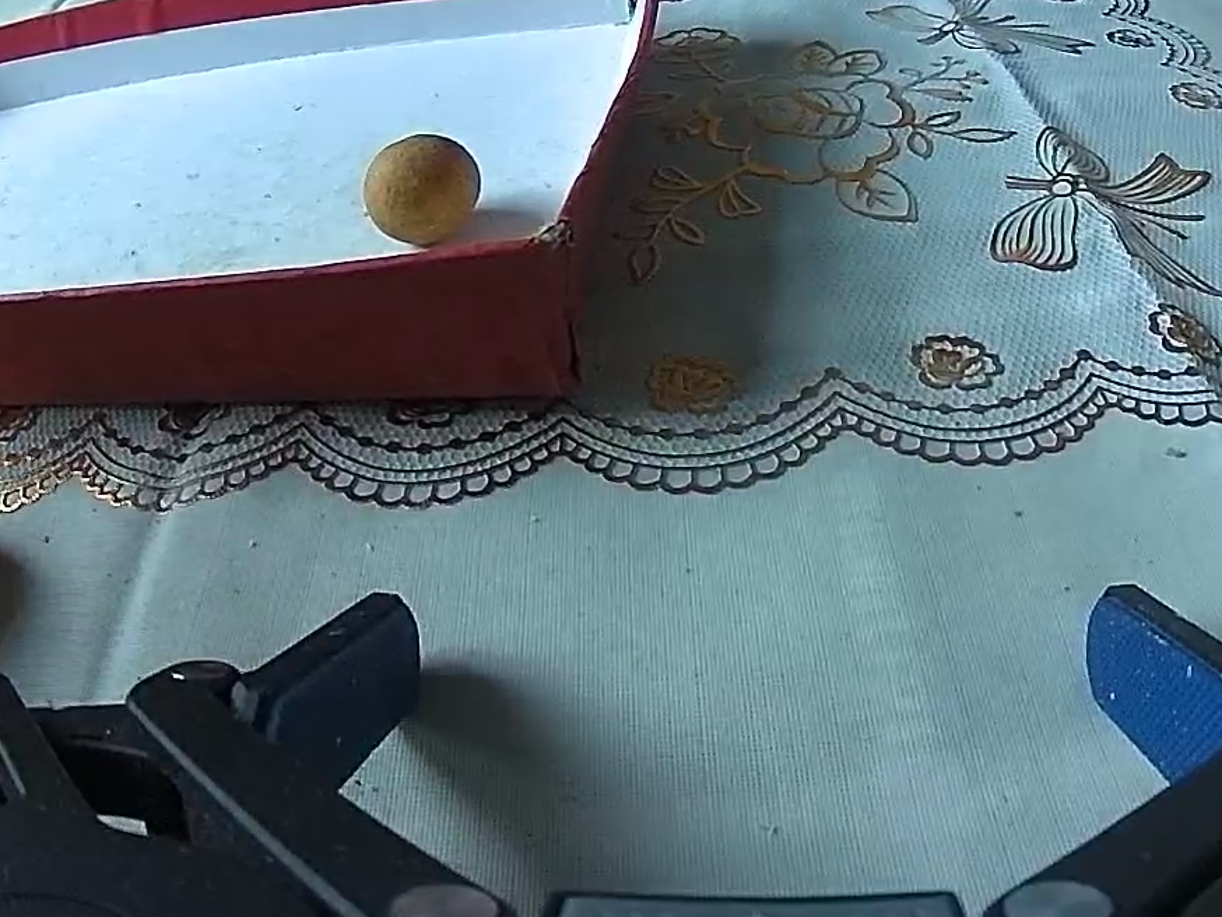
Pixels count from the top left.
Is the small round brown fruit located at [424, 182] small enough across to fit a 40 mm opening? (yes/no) yes
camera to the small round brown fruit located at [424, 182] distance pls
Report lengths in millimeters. 222 mm
